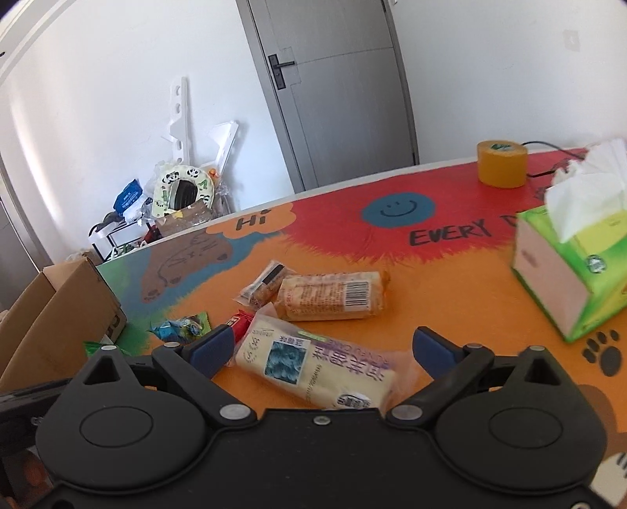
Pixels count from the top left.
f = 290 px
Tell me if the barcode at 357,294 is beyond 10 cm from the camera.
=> Yep.
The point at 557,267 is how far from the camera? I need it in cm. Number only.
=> 14.9
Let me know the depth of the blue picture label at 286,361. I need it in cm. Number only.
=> 18.0
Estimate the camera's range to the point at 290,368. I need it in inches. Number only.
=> 6.9
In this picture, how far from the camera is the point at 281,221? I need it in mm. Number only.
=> 405
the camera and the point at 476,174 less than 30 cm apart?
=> Nope.
